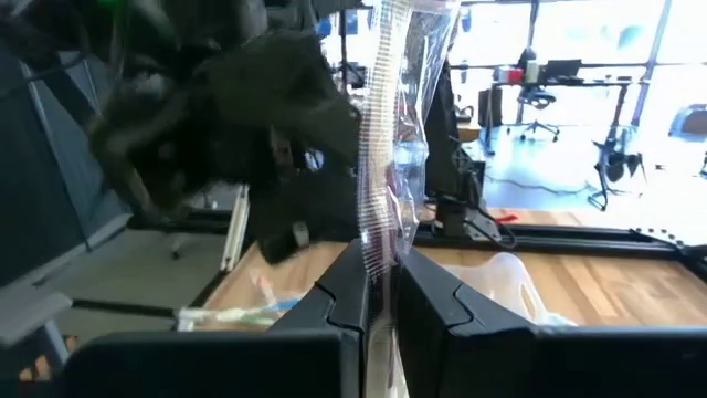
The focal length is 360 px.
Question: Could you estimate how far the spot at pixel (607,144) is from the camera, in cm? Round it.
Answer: 299 centimeters

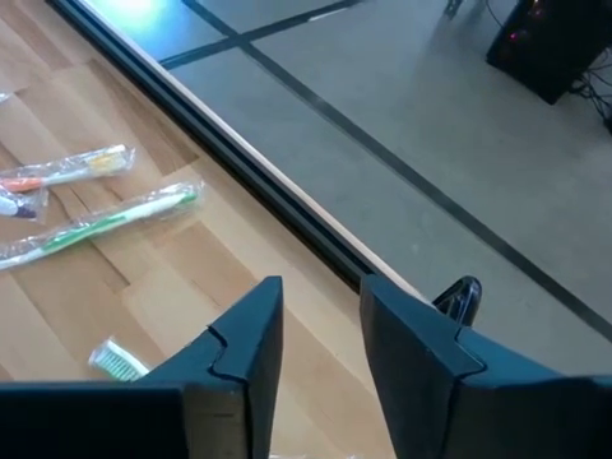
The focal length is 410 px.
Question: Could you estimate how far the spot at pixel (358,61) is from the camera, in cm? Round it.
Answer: 209 centimeters

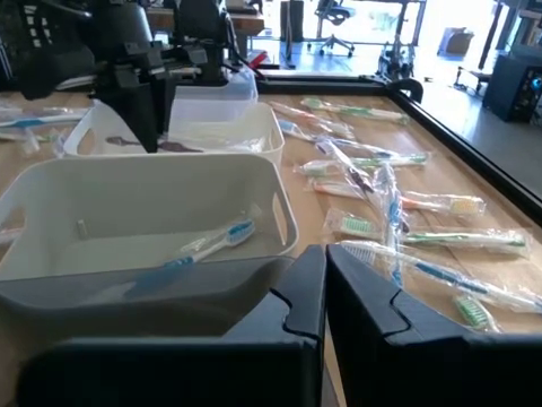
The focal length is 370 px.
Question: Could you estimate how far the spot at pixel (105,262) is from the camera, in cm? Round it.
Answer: 32 centimeters

